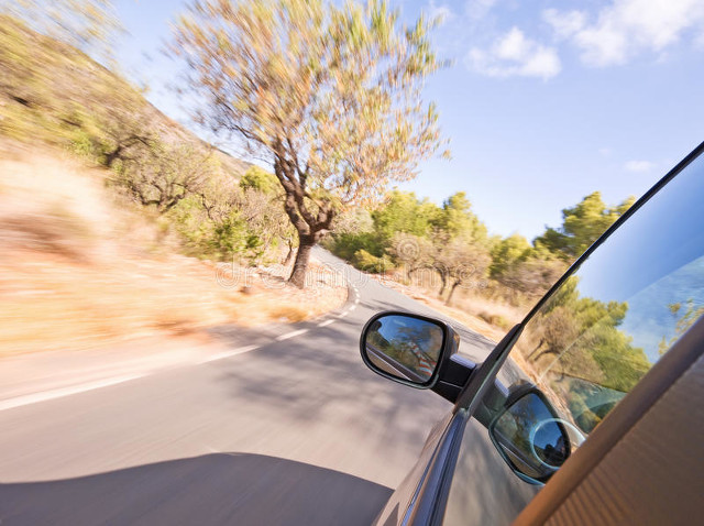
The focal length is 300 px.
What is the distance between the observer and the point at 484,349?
7.26 m

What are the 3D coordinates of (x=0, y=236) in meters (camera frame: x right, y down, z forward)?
(-5.64, -0.43, 4.76)

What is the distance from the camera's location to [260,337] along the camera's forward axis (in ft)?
17.4

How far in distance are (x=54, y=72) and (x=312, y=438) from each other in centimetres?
829

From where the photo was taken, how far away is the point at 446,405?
3939mm

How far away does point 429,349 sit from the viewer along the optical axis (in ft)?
6.14

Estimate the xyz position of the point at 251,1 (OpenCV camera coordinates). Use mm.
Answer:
(-2146, -5571, 6324)

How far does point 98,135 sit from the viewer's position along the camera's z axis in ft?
23.6

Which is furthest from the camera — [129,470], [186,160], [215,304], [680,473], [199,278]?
[186,160]

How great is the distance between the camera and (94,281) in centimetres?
527

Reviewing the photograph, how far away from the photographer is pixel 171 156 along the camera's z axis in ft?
42.7

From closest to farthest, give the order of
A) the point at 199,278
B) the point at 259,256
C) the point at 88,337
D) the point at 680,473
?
the point at 680,473, the point at 88,337, the point at 199,278, the point at 259,256

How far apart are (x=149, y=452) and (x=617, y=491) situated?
2.73 metres

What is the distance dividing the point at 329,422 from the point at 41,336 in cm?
356

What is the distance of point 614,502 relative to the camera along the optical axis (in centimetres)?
35

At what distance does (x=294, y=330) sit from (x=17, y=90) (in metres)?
6.84

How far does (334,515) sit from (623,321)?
1983mm

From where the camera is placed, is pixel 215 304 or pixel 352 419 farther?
pixel 215 304

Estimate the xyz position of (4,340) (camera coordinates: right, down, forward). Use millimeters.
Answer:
(-3767, 842, 3219)

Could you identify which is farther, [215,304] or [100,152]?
[100,152]

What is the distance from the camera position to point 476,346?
7.51m

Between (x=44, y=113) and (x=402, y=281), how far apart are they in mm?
25690

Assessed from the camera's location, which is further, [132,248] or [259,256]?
[259,256]
